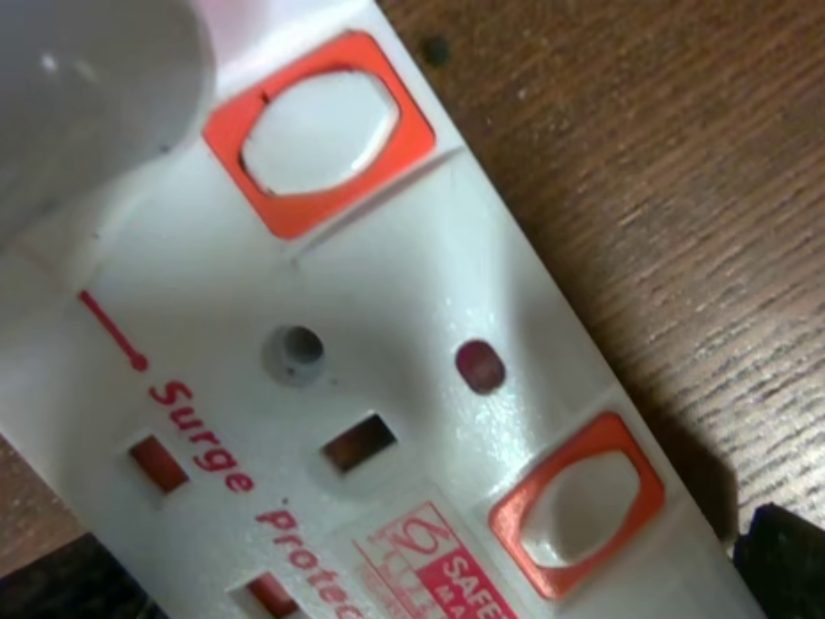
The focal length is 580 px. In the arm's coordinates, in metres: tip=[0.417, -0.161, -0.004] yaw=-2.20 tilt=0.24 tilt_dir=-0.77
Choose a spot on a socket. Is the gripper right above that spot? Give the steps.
Socket: at (355, 391)
Where the gripper would land: (472, 528)
Gap right in the image ≈ -0.015 m
Gap up in the image ≈ 0.031 m
Image right, in the arm's axes = (cos(yaw), sin(yaw)) = (cos(-2.20), sin(-2.20)) = (-0.589, -0.808)
Image up, in the arm's axes = (-sin(yaw), cos(yaw)) = (0.808, -0.589)
Move = gap right · image right + gap up · image up = -0.015 · (-0.589, -0.808) + 0.031 · (0.808, -0.589) = (0.034, -0.006) m
Target = tip + move = (0.417, -0.161) + (0.034, -0.006) = (0.451, -0.167) m
Distance to move = √(0.034² + (-0.006)²) = 0.035 m
Lined up (within 0.02 m)? 0.035 ≥ 0.02, so no
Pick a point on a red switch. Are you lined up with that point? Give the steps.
Red switch: at (566, 502)
Where the gripper would land: (472, 528)
Gap right in the image ≈ 0.011 m
Gap up in the image ≈ 0.015 m
Image right, in the arm's axes = (cos(yaw), sin(yaw)) = (cos(-2.20), sin(-2.20)) = (-0.589, -0.808)
Image up, in the arm's axes = (-sin(yaw), cos(yaw)) = (0.808, -0.589)
Move = gap right · image right + gap up · image up = 0.011 · (-0.589, -0.808) + 0.015 · (0.808, -0.589) = (0.006, -0.018) m
Target = tip + move = (0.417, -0.161) + (0.006, -0.018) = (0.423, -0.179) m
Distance to move = √(0.006² + (-0.018)²) = 0.019 m
Lined up (within 0.02 m)? 0.019 < 0.02, so yes
